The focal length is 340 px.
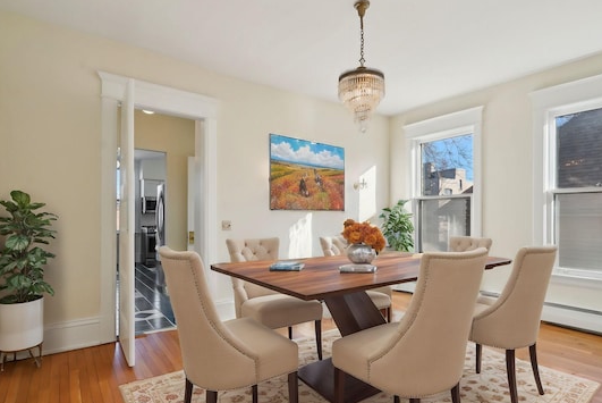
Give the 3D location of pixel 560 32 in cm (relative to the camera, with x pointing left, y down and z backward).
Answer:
(-234, -151, -309)

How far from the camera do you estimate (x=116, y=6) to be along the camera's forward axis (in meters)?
2.80

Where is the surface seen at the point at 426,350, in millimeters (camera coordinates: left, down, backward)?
(-545, 644, -1432)

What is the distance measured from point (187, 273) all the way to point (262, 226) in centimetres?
270

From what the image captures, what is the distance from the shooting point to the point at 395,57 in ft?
11.8

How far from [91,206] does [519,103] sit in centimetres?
479

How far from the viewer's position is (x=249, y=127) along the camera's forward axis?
417 cm

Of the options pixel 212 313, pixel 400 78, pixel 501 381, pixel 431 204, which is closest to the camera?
pixel 212 313

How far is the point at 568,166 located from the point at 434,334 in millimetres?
3450

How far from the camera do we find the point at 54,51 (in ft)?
10.1

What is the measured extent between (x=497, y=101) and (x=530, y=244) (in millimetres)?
1812

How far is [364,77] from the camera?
2492 mm

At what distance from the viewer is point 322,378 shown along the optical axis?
2278 millimetres

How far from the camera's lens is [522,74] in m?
4.00

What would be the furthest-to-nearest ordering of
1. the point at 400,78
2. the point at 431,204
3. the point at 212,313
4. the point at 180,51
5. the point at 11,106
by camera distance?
the point at 431,204, the point at 400,78, the point at 180,51, the point at 11,106, the point at 212,313

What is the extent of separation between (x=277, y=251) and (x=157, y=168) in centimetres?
618

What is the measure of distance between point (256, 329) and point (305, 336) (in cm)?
152

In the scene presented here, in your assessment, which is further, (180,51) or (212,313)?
(180,51)

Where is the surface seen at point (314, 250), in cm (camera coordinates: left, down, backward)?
(-19, 68, -470)

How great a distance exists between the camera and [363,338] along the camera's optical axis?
68.9 inches

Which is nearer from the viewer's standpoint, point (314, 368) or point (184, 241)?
point (314, 368)

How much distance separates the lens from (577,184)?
365 centimetres

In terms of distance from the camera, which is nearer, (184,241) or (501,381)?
(501,381)
